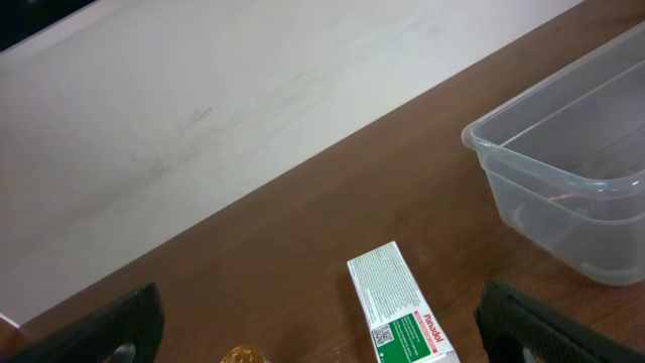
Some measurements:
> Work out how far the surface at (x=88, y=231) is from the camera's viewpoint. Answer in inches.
Roughly 23.4 in.
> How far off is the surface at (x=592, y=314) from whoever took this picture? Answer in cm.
Roughly 21.5 cm.
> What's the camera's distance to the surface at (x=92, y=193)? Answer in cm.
Roughly 57.1 cm.
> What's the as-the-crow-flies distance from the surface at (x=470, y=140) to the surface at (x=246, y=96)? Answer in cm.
Roughly 41.2 cm.
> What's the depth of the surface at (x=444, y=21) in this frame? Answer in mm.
Roughly 603 mm.
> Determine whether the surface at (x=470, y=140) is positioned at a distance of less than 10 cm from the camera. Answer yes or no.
No.
